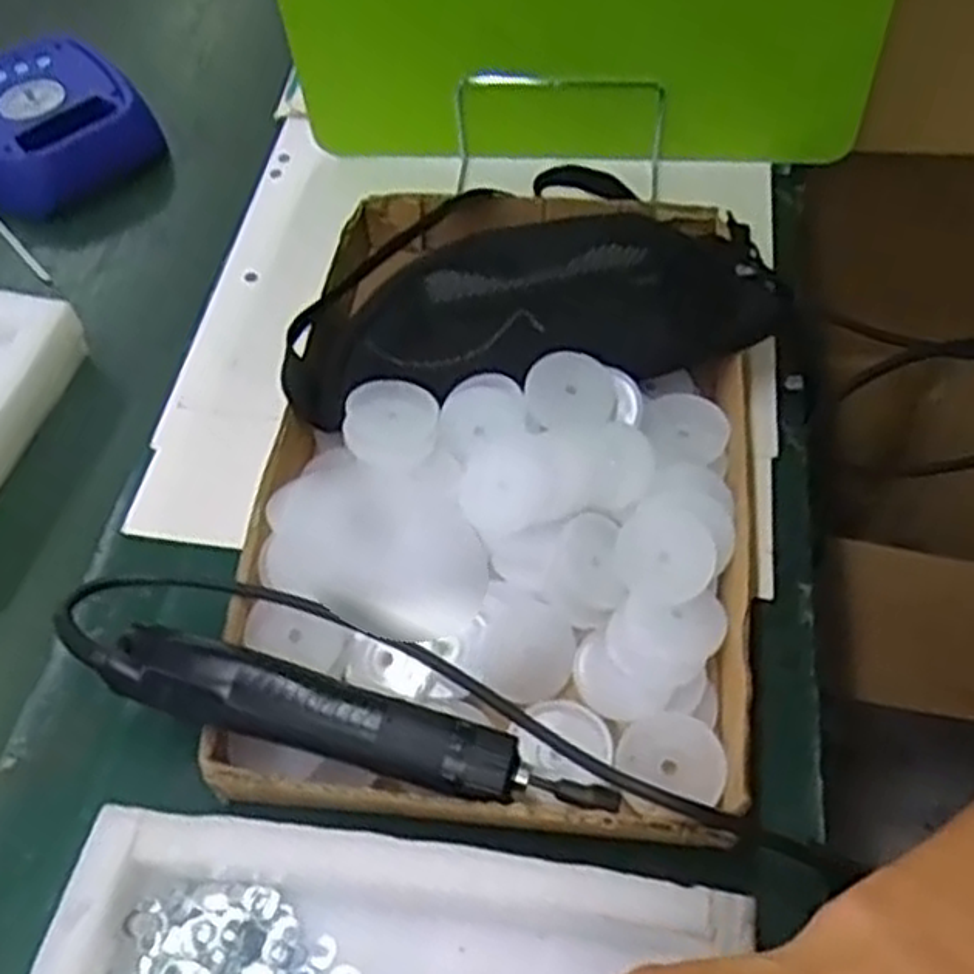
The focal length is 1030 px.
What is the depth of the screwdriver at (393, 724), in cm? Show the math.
Opposite edges: (107, 654), (619, 797)
Real size across the line of sight: about 24.5 cm
Size in pixels = sqrt((619 - 107)^2 + (797 - 654)^2) = 532 px
Distance from the camera = focal length * real size / size in pixels = 1030 * 24.5 / 532 = 47.4 cm
